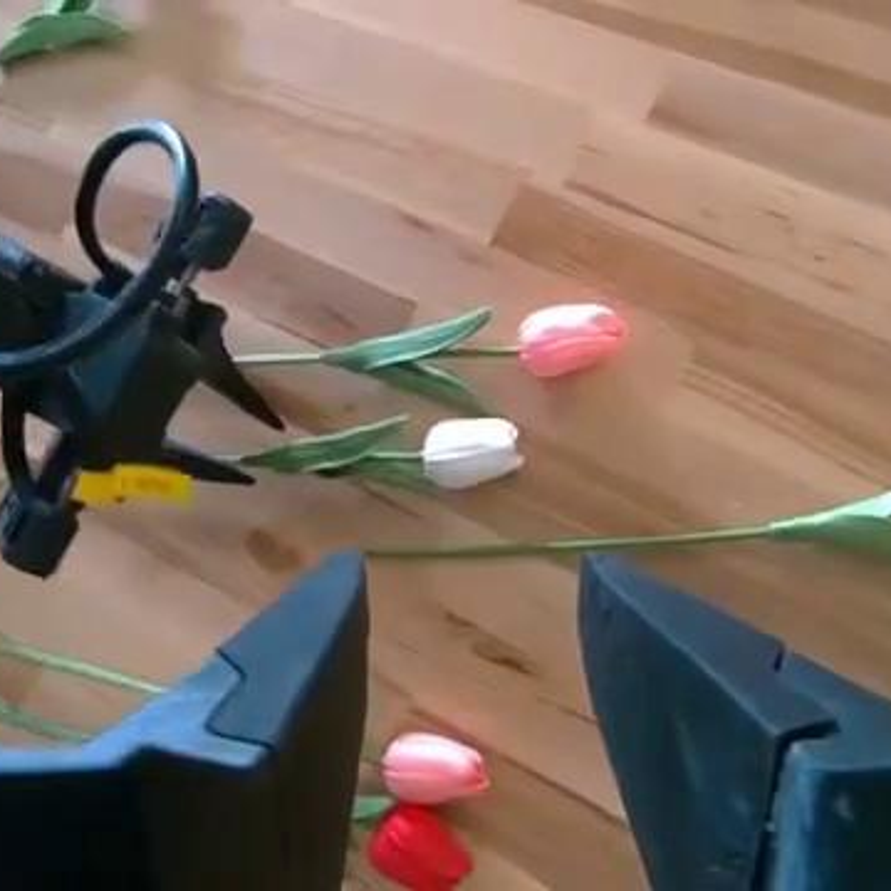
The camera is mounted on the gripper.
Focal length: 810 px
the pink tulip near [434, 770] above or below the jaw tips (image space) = below
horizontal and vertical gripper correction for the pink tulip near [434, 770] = 0.2 centimetres left and 20.6 centimetres down
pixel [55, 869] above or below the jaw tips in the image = below
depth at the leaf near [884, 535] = 35.2 centimetres
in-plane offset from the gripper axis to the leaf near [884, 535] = 19.5 centimetres right and 10.5 centimetres down
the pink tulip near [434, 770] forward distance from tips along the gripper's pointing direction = 18.8 centimetres
